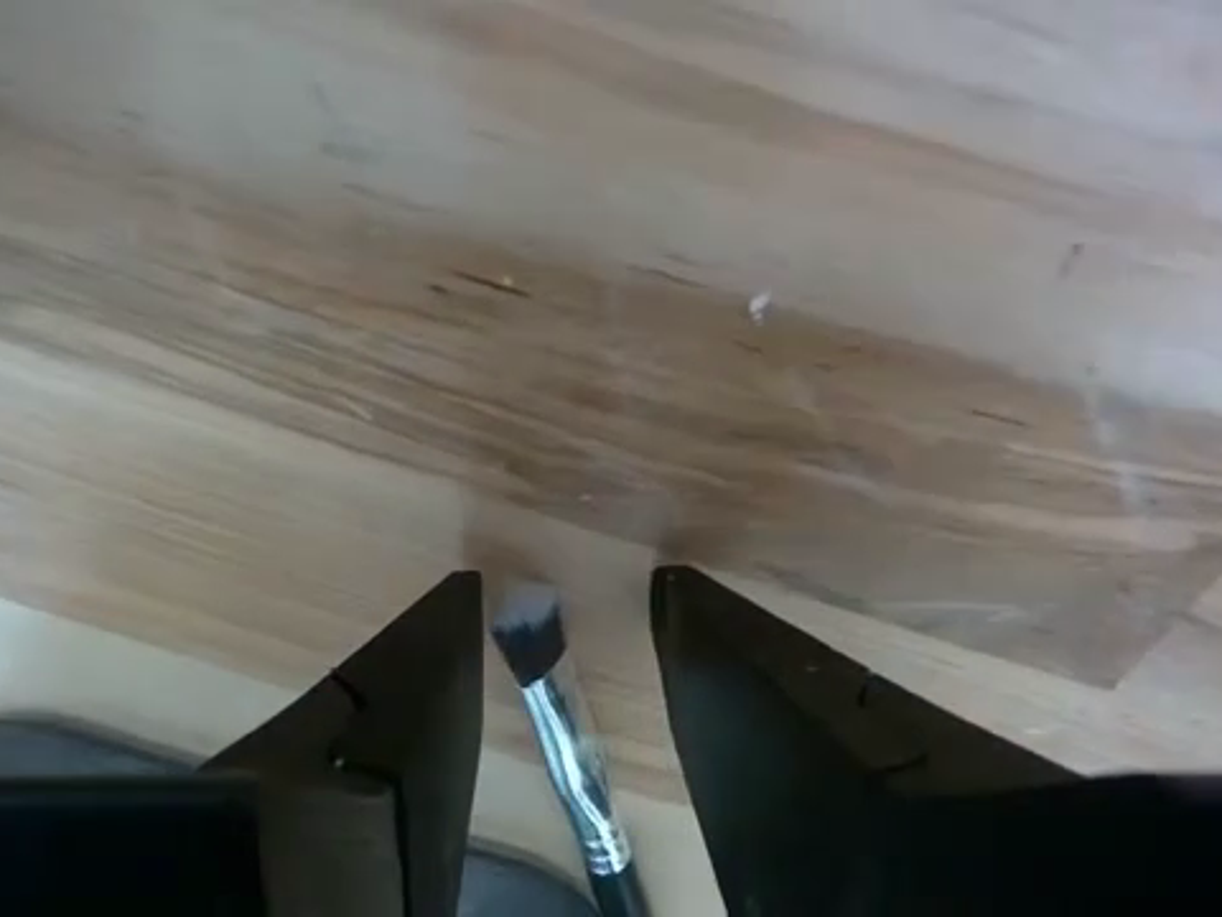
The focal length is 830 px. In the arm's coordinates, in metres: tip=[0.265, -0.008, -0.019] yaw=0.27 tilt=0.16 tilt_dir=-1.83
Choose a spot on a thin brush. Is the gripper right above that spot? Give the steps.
Thin brush: at (551, 714)
Going straight down, the gripper lands at: (585, 610)
Gap right in the image ≈ -0.004 m
Gap up in the image ≈ -0.015 m
Image right, in the arm's axes = (cos(yaw), sin(yaw)) = (cos(0.27), sin(0.27)) = (0.964, 0.267)
Image up, in the arm's axes = (-sin(yaw), cos(yaw)) = (-0.267, 0.964)
Move = gap right × image right + gap up × image up = -0.004 × (0.964, 0.267) + (-0.015) × (-0.267, 0.964) = (0.000, -0.016) m
New position = tip + move = (0.265, -0.008) + (0.000, -0.016) = (0.265, -0.024) m
Length of the move = √(0.000² + (-0.016)²) = 0.016 m
Lined up (within 0.02 m)? 0.016 < 0.02, so yes
